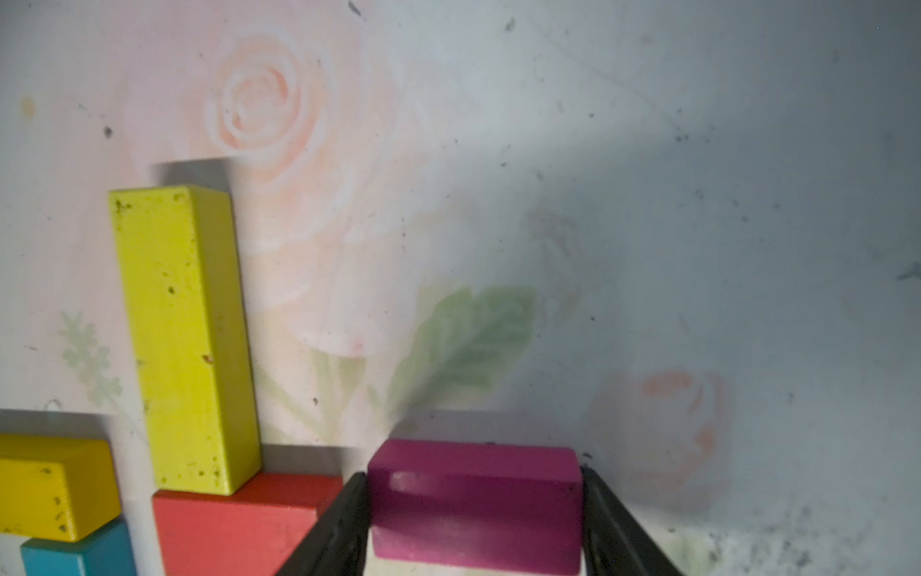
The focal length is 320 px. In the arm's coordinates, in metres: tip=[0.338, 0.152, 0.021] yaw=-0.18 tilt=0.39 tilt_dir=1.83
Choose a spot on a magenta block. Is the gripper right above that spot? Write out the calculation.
Magenta block: pixel (475, 503)
Where the gripper would land: (463, 479)
Gap right in the picture ~ 0.004 m
Gap up in the picture ~ -0.001 m
Picture right, in the arm's axes = (cos(yaw), sin(yaw)) = (cos(-0.18), sin(-0.18)) = (0.984, -0.179)
Picture up, in the arm's axes = (-sin(yaw), cos(yaw)) = (0.179, 0.984)
Move = gap right * picture right + gap up * picture up = 0.004 * (0.984, -0.179) + (-0.001) * (0.179, 0.984) = (0.004, -0.002) m
New position = tip + move = (0.338, 0.152) + (0.004, -0.002) = (0.342, 0.150) m
Distance to move = sqrt(0.004**2 + (-0.002)**2) = 0.004 m
Lined up (within 0.02 m)? 0.004 < 0.02, so yes
